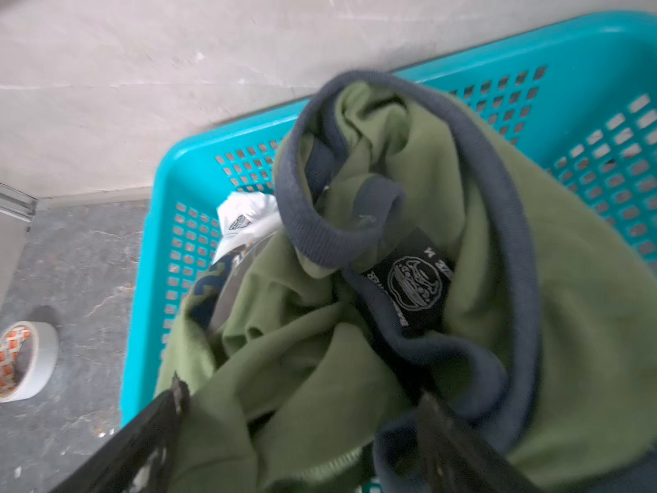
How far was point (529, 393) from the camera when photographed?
0.102 metres

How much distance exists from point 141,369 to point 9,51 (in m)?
0.251

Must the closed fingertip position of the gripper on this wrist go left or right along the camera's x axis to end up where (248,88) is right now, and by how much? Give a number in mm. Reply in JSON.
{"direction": "left", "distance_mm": 55}

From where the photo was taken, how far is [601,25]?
172 mm

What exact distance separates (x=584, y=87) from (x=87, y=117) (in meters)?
0.410

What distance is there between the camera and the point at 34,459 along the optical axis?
0.283m

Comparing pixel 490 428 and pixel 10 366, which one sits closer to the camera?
pixel 490 428

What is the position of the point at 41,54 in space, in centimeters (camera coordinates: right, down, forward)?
(-22.3, -13.9, 19.1)

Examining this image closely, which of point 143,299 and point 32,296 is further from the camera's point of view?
point 32,296

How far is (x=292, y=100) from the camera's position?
0.744ft

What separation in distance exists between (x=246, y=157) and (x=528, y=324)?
0.215 meters

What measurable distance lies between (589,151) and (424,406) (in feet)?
0.729

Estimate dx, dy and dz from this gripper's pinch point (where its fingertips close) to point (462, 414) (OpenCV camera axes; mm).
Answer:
(57, 5, 9)

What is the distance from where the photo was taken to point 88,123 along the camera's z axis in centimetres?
25.9

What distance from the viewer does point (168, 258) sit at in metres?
0.212

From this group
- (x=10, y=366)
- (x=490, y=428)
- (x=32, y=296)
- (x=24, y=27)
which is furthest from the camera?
(x=32, y=296)

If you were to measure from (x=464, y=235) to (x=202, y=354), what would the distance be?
14.5 cm

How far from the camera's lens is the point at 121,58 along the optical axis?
0.636ft

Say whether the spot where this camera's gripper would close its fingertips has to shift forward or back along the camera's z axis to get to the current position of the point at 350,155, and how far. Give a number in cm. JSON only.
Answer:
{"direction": "forward", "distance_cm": 4.3}

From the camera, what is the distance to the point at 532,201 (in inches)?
5.10

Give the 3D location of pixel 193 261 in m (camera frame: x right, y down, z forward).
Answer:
(-0.121, 0.012, 0.235)

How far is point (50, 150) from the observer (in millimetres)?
305

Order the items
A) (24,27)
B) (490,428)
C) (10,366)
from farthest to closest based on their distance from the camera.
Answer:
(10,366)
(24,27)
(490,428)

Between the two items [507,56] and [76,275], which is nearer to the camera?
[507,56]

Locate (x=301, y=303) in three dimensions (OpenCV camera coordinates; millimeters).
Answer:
(-15, 28, 144)

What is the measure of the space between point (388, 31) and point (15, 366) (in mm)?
542

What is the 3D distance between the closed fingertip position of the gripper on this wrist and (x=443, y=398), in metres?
0.059
